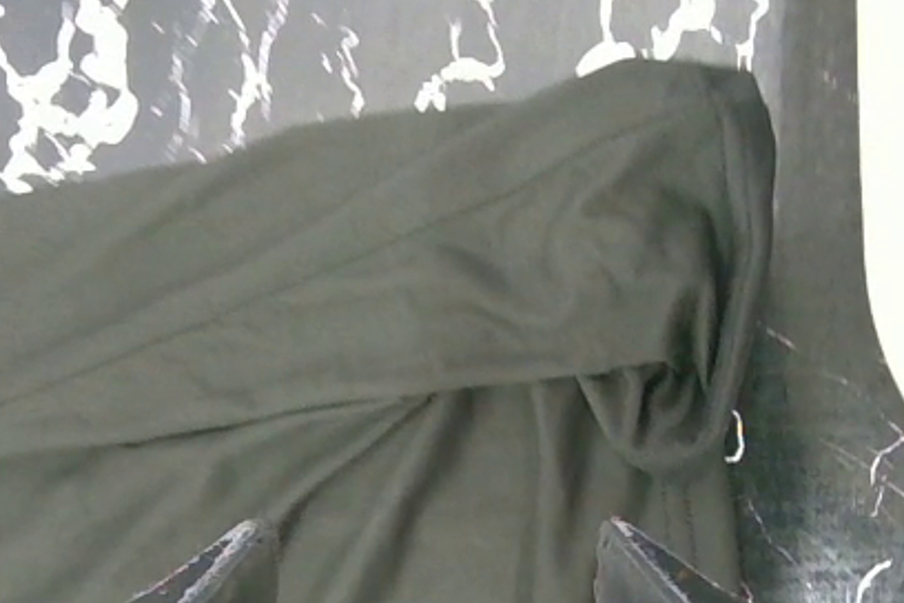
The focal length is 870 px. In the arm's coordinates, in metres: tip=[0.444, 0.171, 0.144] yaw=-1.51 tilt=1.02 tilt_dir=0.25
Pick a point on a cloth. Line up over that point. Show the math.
Cloth: pixel (428, 342)
Going straight down, the gripper lands at: (555, 541)
Gap right in the image ≈ -0.040 m
Gap up in the image ≈ 0.066 m
Image right, in the arm's axes = (cos(yaw), sin(yaw)) = (cos(-1.51), sin(-1.51)) = (0.061, -0.998)
Image up, in the arm's axes = (-sin(yaw), cos(yaw)) = (0.998, 0.061)
Move = gap right · image right + gap up · image up = -0.040 · (0.061, -0.998) + 0.066 · (0.998, 0.061) = (0.063, 0.044) m
Goal = tip + move = (0.444, 0.171) + (0.063, 0.044) = (0.507, 0.215) m
Length of the move = √(0.063² + 0.044²) = 0.077 m
Lined up already (within 0.02 m)? 0.077 ≥ 0.02, so no
